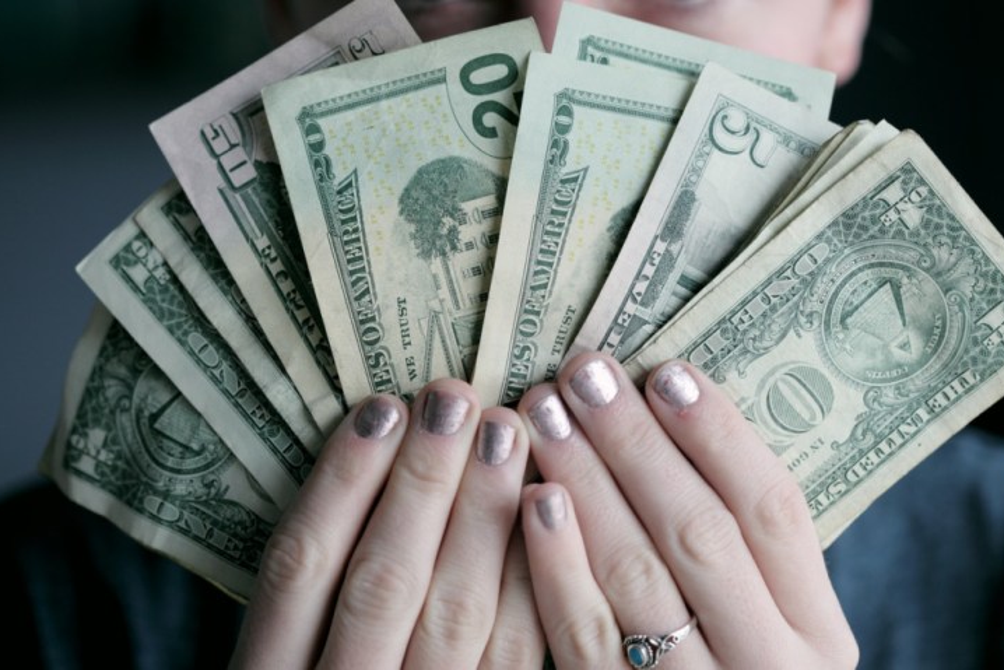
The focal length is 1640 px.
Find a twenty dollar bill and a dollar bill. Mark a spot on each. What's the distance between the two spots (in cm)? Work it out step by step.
Twenty dollar bill: at (404, 199), depth ~ 41.3 cm
Dollar bill: at (866, 329), depth ~ 40.4 cm
Gap across the image ~ 11.9 cm
Depth gap = 41.3 - 40.4 = 0.9 cm
Straight-line distance = sqrt(gap across the image**2 + depth gap**2) = sqrt(11.9**2 + 0.9**2) = 11.9 cm
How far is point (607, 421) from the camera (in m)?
0.375
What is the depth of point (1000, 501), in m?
0.516
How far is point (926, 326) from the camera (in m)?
0.404
